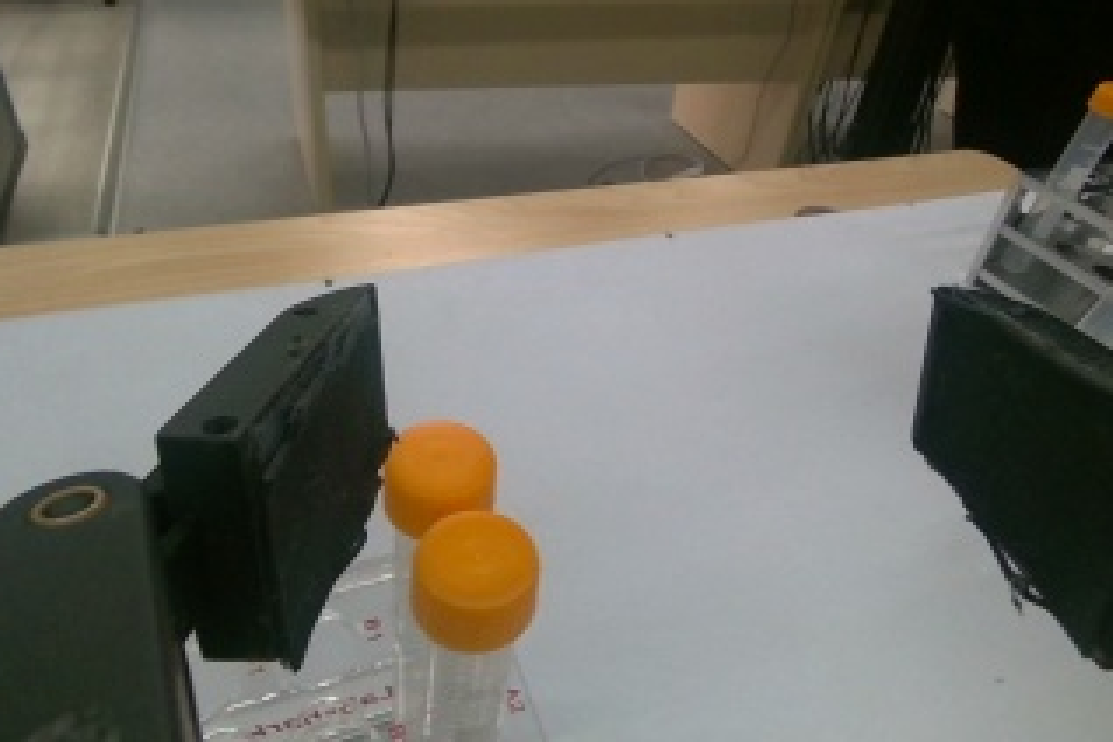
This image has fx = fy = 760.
The orange cap located at (474, 596) measures 0.019 m across.
In camera coordinates, the orange cap located at (474, 596) has a depth of 0.117 m.
